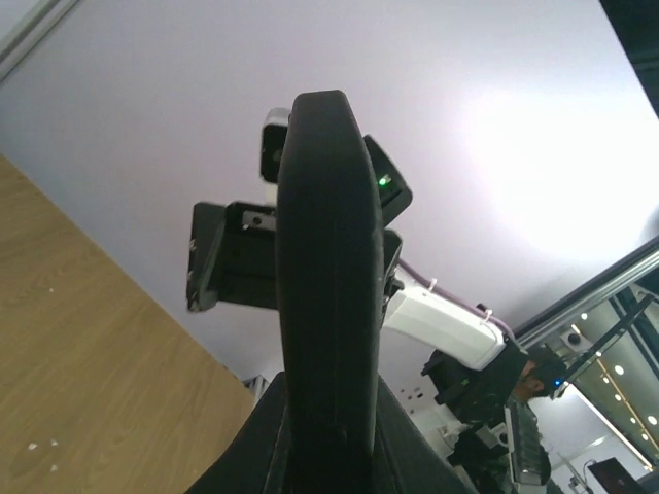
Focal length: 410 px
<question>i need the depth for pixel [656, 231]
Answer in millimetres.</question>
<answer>821 millimetres</answer>
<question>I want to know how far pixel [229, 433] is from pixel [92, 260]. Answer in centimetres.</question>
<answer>36.7 centimetres</answer>
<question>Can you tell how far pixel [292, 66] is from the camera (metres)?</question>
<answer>0.693 metres</answer>
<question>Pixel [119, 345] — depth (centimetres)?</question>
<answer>59.7 centimetres</answer>
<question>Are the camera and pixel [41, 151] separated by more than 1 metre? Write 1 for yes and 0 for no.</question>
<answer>0</answer>
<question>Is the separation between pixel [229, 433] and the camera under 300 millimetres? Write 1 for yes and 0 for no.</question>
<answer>0</answer>
